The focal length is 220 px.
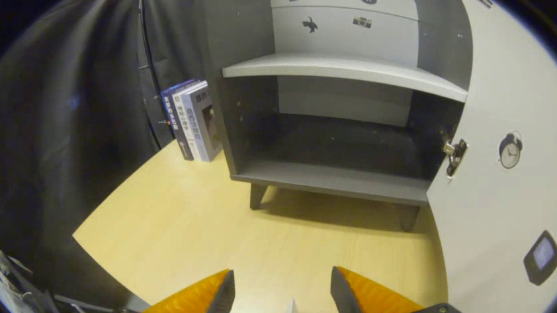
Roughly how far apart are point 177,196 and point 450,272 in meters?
0.591

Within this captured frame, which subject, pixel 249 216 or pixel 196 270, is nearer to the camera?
pixel 196 270

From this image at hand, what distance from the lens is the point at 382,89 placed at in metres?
0.471

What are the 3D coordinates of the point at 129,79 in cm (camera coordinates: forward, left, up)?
(72.0, 63.5, 42.1)

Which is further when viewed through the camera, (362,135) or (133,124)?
(133,124)

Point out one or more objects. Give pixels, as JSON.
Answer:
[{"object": "clock sticker", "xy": [509, 150]}, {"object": "cabinet", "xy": [244, 22]}]

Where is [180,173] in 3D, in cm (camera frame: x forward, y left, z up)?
(60.1, 29.1, -5.0)

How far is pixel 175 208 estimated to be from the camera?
480 millimetres

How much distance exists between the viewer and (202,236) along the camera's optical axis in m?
0.400

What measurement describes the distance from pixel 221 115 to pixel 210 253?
0.290 metres

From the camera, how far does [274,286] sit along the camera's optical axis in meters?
0.294

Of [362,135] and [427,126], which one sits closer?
[427,126]

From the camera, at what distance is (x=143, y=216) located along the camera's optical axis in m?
0.466

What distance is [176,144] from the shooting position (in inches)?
30.18

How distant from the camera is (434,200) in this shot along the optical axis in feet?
0.812

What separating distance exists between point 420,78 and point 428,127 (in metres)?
0.169

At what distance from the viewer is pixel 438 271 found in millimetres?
255

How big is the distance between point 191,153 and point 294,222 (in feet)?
1.376
